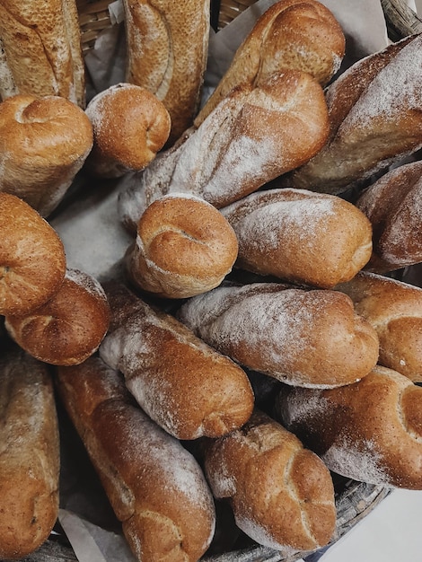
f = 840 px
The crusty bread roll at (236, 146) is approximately 0.07 meters in width.
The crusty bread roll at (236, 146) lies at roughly 0.64 meters from the camera.
